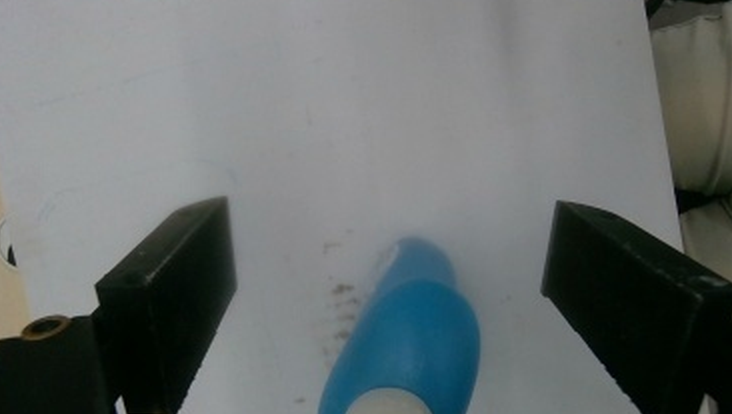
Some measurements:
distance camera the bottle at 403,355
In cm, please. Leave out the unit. 15.5
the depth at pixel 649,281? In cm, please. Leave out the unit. 7.5
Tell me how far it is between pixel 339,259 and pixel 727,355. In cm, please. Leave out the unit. 26.5
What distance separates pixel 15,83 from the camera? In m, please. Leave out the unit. 0.333
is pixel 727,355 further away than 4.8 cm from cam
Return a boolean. True
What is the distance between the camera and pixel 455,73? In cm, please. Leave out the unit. 30.7
